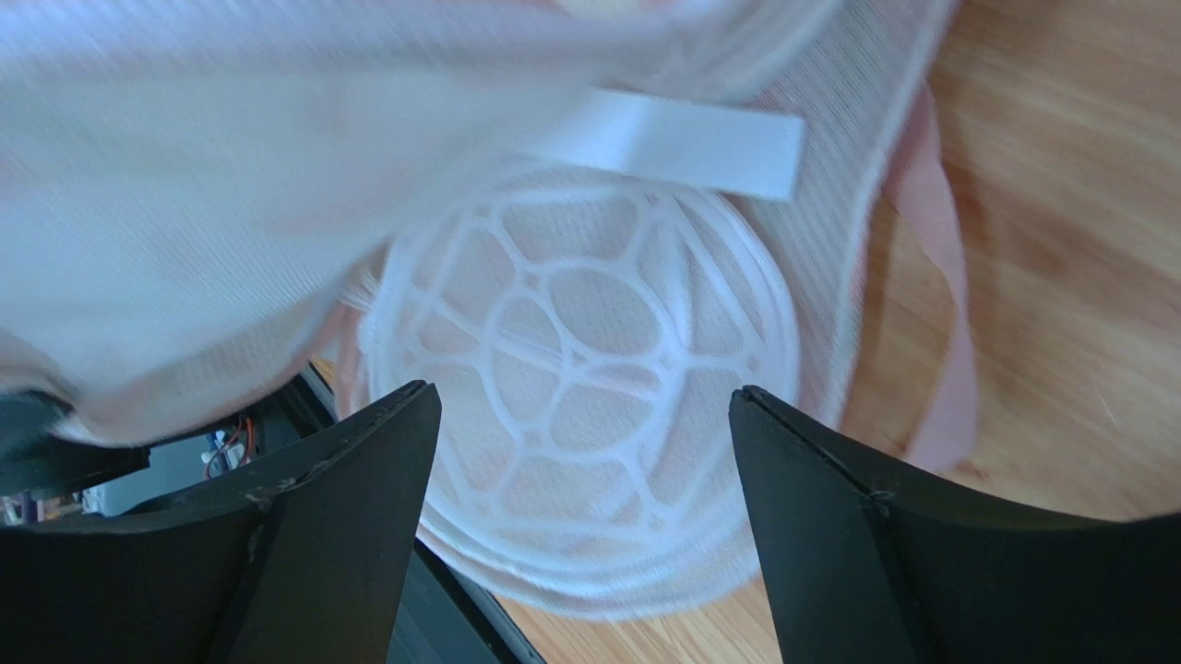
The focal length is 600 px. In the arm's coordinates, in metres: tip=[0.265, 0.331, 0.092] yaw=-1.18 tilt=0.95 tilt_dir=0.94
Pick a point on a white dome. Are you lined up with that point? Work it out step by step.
White dome: at (582, 332)
Going straight down, the gripper lands at: (699, 361)
Gap right in the image ≈ -0.044 m
Gap up in the image ≈ 0.008 m
Image right, in the arm's axes = (cos(yaw), sin(yaw)) = (cos(-1.18), sin(-1.18)) = (0.381, -0.925)
Image up, in the arm's axes = (-sin(yaw), cos(yaw)) = (0.925, 0.381)
Move = gap right * image right + gap up * image up = -0.044 * (0.381, -0.925) + 0.008 * (0.925, 0.381) = (-0.009, 0.044) m
New position = tip + move = (0.265, 0.331) + (-0.009, 0.044) = (0.256, 0.375) m
Length of the move = sqrt((-0.009)^2 + 0.044^2) = 0.045 m
Lined up (within 0.02 m)? 0.045 >= 0.02, so no
